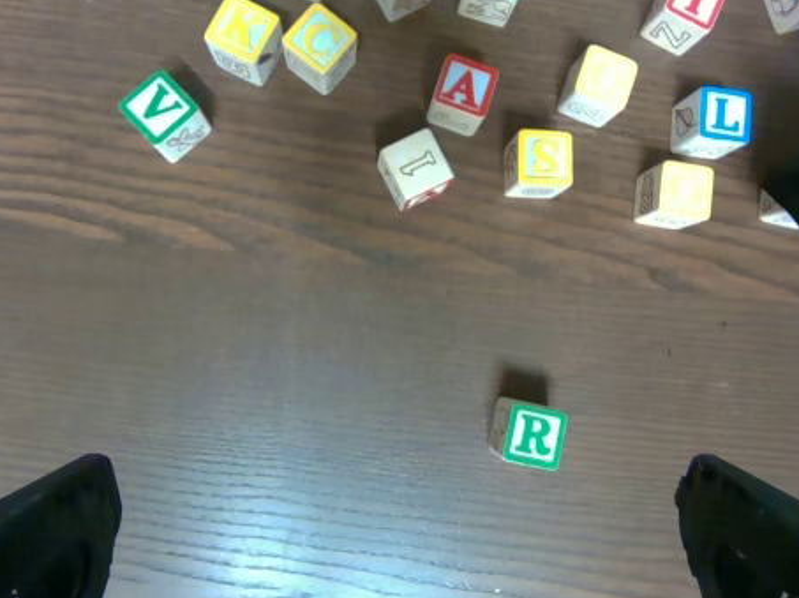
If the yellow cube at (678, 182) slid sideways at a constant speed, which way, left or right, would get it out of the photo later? left
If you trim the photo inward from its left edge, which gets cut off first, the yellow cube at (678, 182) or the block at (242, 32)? the block
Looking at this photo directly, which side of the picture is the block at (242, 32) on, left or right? left
